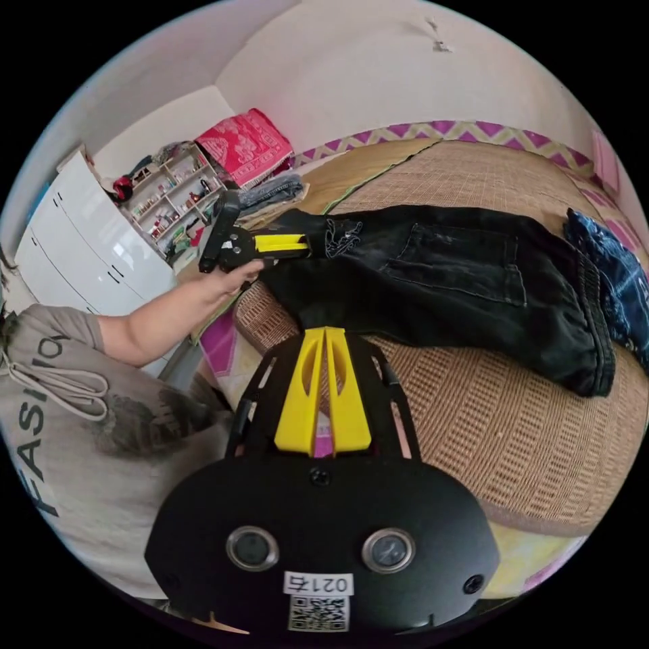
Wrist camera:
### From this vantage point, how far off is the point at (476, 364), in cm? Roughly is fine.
21 cm.

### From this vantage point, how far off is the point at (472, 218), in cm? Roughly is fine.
29 cm.

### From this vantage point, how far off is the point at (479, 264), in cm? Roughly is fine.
25 cm.

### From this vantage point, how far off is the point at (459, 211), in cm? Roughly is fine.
31 cm.

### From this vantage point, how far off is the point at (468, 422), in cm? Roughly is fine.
18 cm.

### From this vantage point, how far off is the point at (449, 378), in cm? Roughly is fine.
22 cm.

